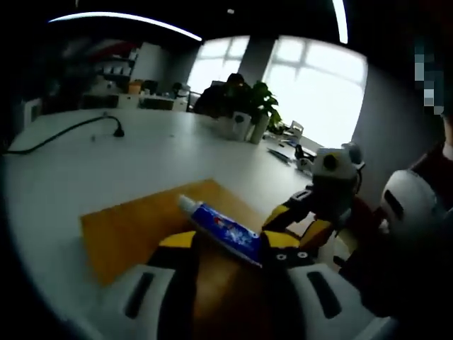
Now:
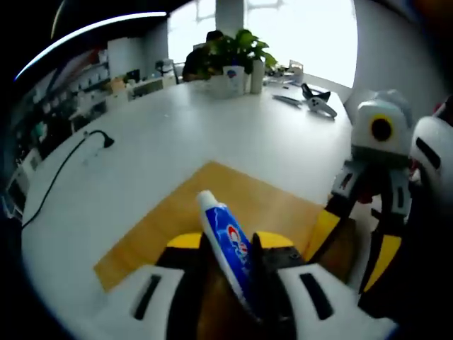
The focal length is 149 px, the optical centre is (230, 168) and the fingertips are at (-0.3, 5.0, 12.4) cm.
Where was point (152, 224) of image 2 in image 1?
[150, 204]
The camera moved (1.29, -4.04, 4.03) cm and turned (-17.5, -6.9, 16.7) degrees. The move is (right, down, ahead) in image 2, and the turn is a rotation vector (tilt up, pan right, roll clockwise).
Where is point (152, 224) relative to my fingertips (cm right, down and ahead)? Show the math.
Same point in image 1: (150, 204)
Lens distortion: noticeable, but triangulation still works here
Corrected for the turn = (150, 204) rotated by (17.5, 6.9, -16.7) degrees = (181, 175)
Shift in y = 175 − 224 = -49 px
Pixels from centre = 175 − 168 = 7 px
Depth = (focal length × move down − pixels from centre × move ahead) ÷ shift = (149 × (-4.04) − 7 × 4.03) ÷ (-49) = (-601.96 − 28.21) ÷ (-49) = -630.17 ÷ (-49) = 12.9 cm
Right of the camera ≈ -8.0 cm
Down from the camera ≈ 5.7 cm
From the fingertips = (right, down, depth) − fingertips = (-8.0, 5.7, 12.9) − (-0.3, 5.0, 12.4) = (-7.7, 0.7, 0.5) cm
Would closing now pinch that exact spot? no
